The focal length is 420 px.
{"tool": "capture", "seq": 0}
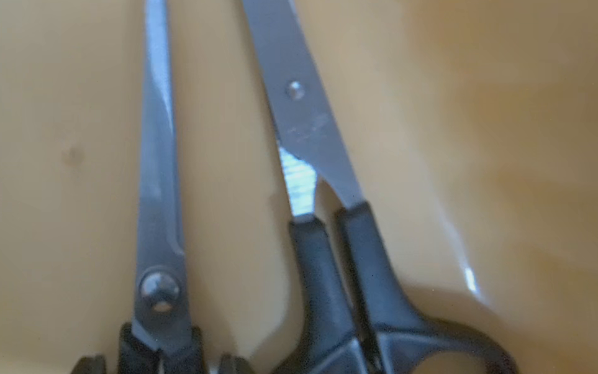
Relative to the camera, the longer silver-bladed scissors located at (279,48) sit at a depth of 8 centimetres.
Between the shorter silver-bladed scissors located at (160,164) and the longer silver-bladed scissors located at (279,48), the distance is 3 centimetres.
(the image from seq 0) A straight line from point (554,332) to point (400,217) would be 4 centimetres long.
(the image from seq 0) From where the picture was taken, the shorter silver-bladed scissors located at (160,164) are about 8 centimetres away.
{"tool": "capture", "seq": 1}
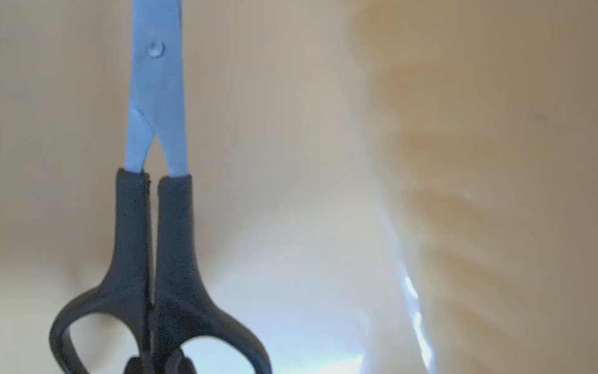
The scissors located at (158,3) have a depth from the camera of 9 centimetres.
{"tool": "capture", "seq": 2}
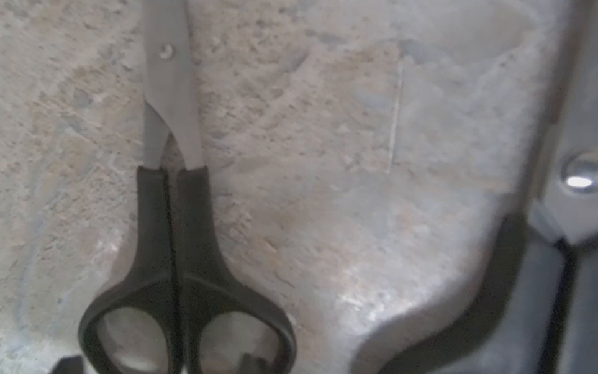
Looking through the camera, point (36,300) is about 10 centimetres away.
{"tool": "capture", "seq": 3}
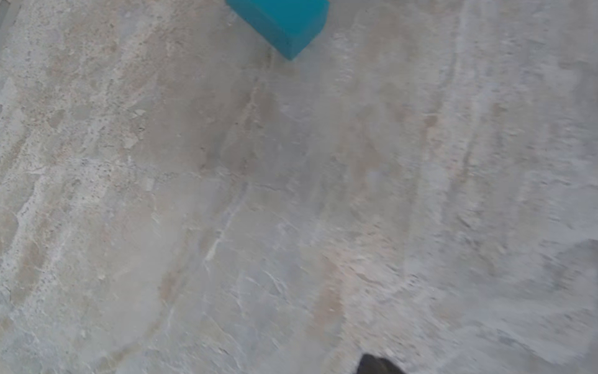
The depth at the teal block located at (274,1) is 20 centimetres.
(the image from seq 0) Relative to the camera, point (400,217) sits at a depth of 9 centimetres.
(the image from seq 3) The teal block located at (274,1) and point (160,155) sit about 9 centimetres from each other.
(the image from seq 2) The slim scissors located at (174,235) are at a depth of 10 centimetres.
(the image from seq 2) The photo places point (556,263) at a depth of 10 centimetres.
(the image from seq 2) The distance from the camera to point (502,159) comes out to 10 centimetres.
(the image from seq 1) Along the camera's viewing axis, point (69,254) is 10 centimetres out.
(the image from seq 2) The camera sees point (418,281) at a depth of 11 centimetres.
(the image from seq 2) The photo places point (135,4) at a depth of 8 centimetres.
